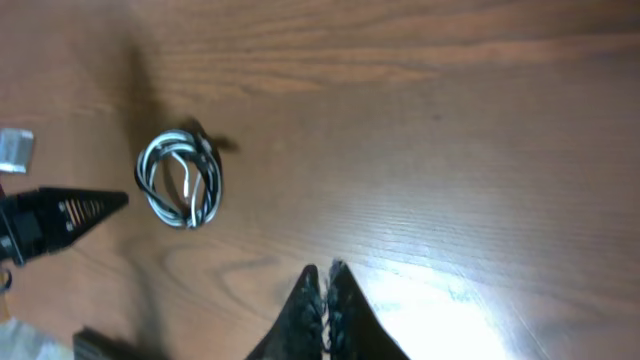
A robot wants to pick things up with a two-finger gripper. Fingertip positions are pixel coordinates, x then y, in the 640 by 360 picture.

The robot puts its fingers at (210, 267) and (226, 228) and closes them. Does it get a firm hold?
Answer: No

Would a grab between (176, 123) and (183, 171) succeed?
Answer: Yes

